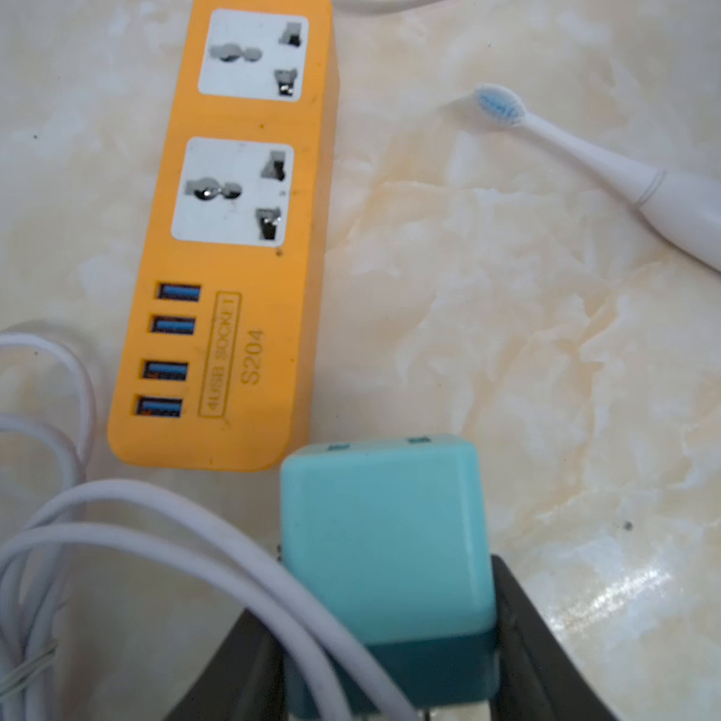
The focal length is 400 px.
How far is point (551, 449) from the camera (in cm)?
14.1
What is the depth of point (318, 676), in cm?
6.2
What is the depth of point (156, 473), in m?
0.132
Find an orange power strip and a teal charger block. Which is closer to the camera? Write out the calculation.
Orange power strip: at (215, 374), depth: about 10.8 cm
Teal charger block: at (384, 519), depth: about 6.9 cm
Comparison: 6.9 < 10.8
Answer: teal charger block
